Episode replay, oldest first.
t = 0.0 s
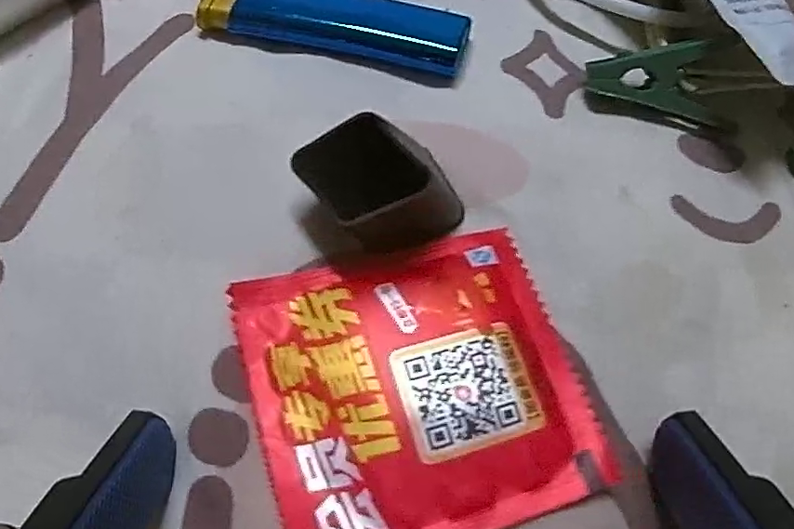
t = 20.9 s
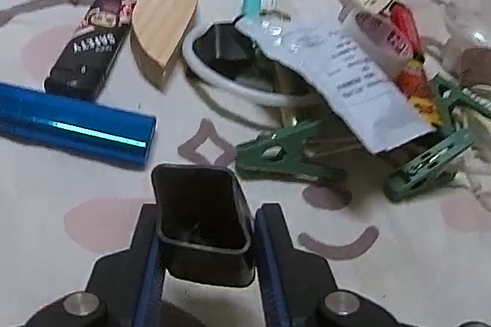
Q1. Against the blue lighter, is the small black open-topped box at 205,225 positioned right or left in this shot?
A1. right

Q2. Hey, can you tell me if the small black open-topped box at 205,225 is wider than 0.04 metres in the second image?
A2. no

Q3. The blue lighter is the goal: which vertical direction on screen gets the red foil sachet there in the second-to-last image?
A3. up

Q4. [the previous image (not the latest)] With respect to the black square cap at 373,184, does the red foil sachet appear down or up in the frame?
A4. down

